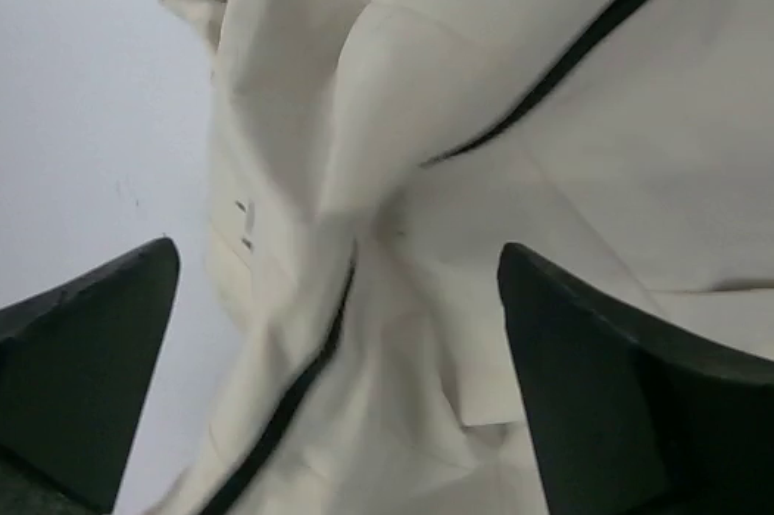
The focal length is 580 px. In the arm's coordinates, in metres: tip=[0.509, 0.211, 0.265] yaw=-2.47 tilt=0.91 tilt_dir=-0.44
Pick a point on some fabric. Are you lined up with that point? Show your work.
Fabric: pixel (536, 127)
Going straight down, the gripper lands at: (502, 195)
Gap right in the image: about 0.014 m
Gap up in the image: about 0.034 m
Image right, in the arm's axes = (cos(yaw), sin(yaw)) = (cos(-2.47), sin(-2.47)) = (-0.783, -0.622)
Image up, in the arm's axes = (-sin(yaw), cos(yaw)) = (0.622, -0.783)
Move = gap right * image right + gap up * image up = 0.014 * (-0.783, -0.622) + 0.034 * (0.622, -0.783) = (0.010, -0.035) m
Target = tip + move = (0.509, 0.211) + (0.010, -0.035) = (0.519, 0.176) m
Distance to move = sqrt(0.010^2 + (-0.035)^2) = 0.036 m
Lined up (within 0.02 m)? 0.036 >= 0.02, so no
